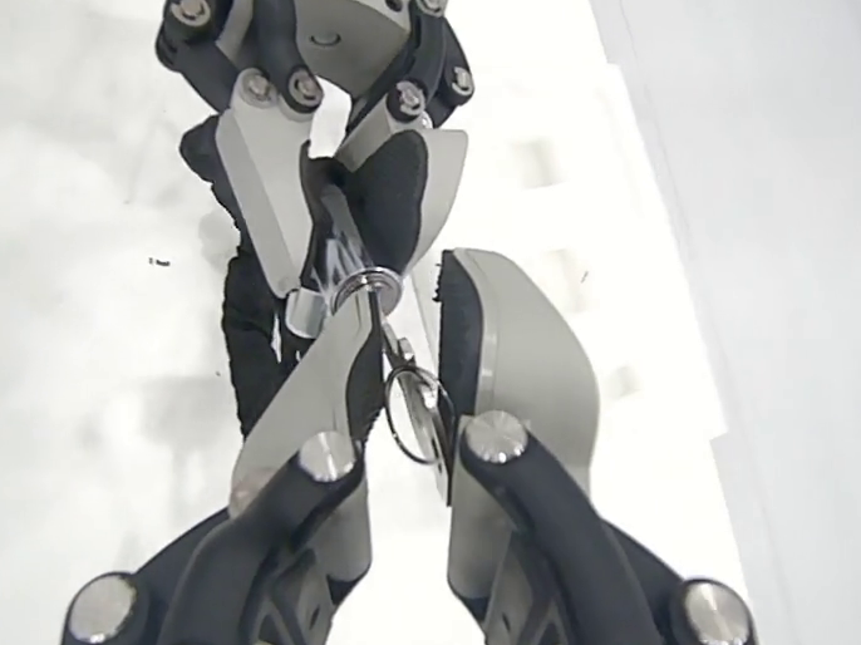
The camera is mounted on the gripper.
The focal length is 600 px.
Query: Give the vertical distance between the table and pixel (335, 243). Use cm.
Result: 24.5
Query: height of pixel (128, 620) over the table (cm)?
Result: 32.4
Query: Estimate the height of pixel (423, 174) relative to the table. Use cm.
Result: 25.8
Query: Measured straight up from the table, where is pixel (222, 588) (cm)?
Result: 32.8
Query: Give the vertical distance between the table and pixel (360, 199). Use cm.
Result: 24.3
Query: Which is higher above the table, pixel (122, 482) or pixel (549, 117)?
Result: pixel (549, 117)
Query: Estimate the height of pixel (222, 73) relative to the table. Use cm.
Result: 25.1
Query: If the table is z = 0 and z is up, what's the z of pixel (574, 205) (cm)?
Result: 2.8
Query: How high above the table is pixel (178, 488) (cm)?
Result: 0.0
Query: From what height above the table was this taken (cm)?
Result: 40.2
